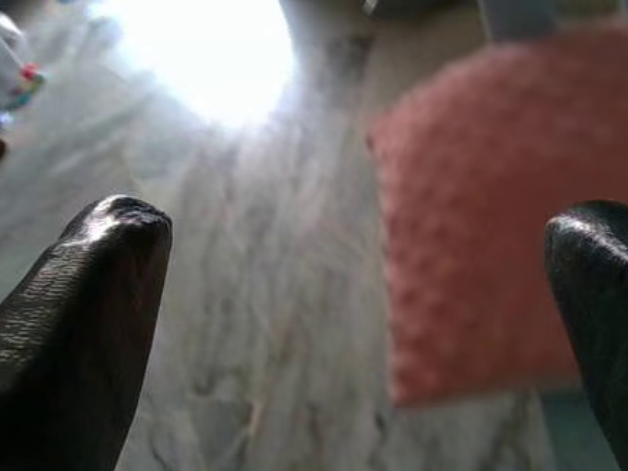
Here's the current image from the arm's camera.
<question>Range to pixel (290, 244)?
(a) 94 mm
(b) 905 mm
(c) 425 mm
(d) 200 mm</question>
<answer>b</answer>
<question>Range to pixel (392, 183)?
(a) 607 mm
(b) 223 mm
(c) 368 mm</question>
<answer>c</answer>
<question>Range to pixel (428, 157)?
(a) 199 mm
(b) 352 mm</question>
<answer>b</answer>
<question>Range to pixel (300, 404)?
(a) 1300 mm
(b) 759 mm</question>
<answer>b</answer>
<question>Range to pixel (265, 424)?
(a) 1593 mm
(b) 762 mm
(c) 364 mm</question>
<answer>b</answer>
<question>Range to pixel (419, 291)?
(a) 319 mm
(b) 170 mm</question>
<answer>a</answer>
